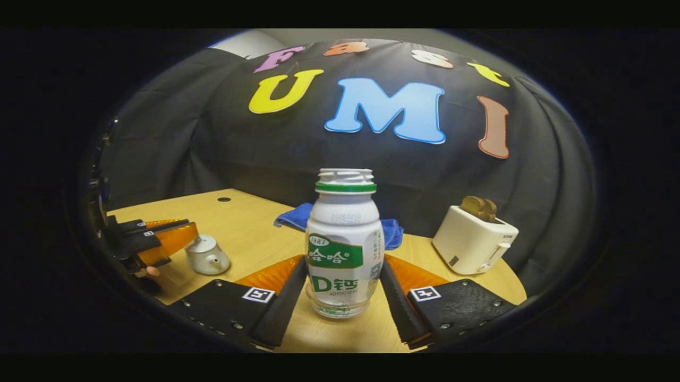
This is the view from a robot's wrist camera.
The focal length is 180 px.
**Question:** Camera distance of the spot at pixel 231,165? Give it in inches. Answer in JSON.
**Answer:** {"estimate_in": 25.1}

**Question:** Let me know how far beyond the spot at pixel 203,261 the spot at pixel 411,156 sits along the viewing direction. Give it in inches. Answer in JSON.
**Answer:** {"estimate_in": 10.4}

**Question:** Tell me by how much the spot at pixel 403,189 is farther from the camera than the spot at pixel 482,213. Give it in inches. Answer in JSON.
**Answer:** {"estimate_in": 8.3}

**Question:** How far off is the spot at pixel 360,291 from whoever took this picture? Give it in inches. Answer in JSON.
**Answer:** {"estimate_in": 4.8}

